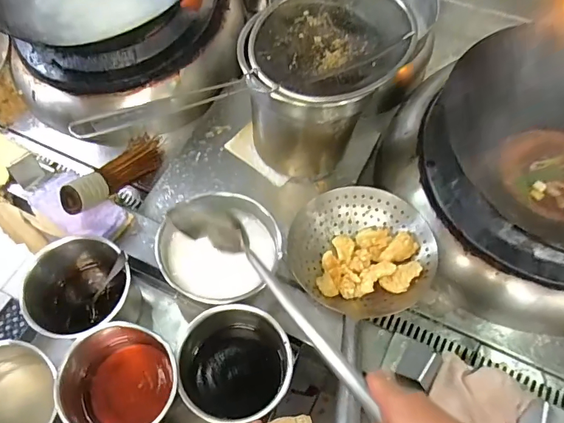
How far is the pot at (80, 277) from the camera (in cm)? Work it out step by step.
Opposite edges: (19, 297), (142, 297)
Real span ≈ 19.1 cm
Apparent span = 142 - 19 = 123 px
Focal length ≈ 420 px
Distance from the camera = focal length * real span / apparent span = 420 * 19.1 / 123 = 65.2 cm
